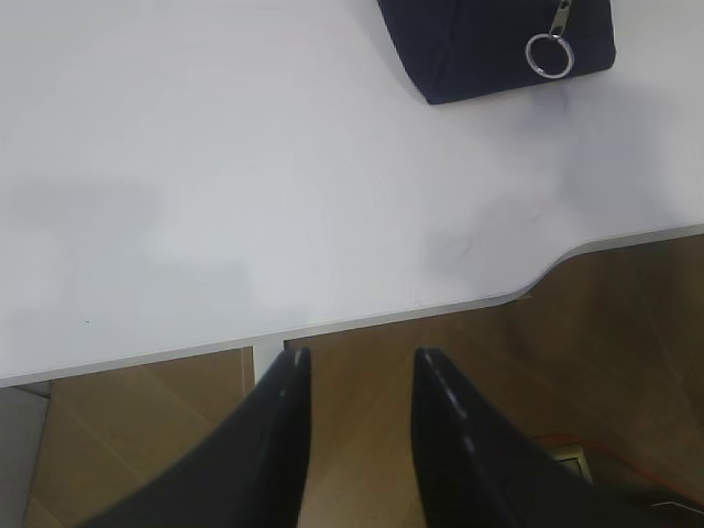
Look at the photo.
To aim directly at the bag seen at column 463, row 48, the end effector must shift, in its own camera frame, up.
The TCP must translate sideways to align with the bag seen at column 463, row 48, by 6.7 cm to the right.
